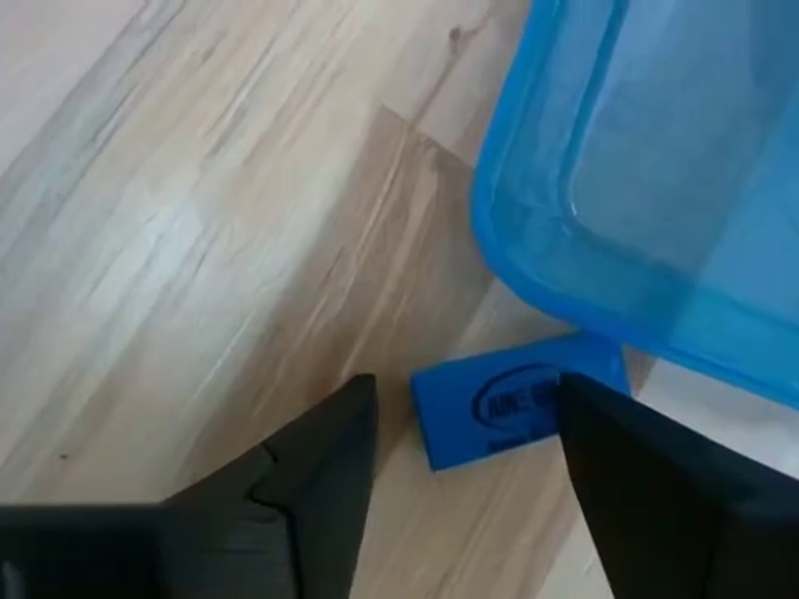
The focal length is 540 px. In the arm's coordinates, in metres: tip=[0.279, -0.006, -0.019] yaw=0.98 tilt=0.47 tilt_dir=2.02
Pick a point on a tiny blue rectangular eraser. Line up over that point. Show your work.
Tiny blue rectangular eraser: at (516, 400)
Going straight down, the gripper lands at: (463, 398)
Gap right in the picture ~ 0.009 m
Gap up in the picture ~ 0.000 m
Picture right, in the arm's axes = (cos(yaw), sin(yaw)) = (cos(0.98), sin(0.98)) = (0.557, 0.830)
Picture up, in the arm's axes = (-sin(yaw), cos(yaw)) = (-0.830, 0.557)
Move = gap right * picture right + gap up * picture up = 0.009 * (0.557, 0.830) + 0.000 * (-0.830, 0.557) = (0.005, 0.007) m
New position = tip + move = (0.279, -0.006) + (0.005, 0.007) = (0.284, 0.001) m
Distance to move = sqrt(0.005**2 + 0.007**2) = 0.009 m
Lined up before moving (within 0.02 m)? 0.009 < 0.02, so yes
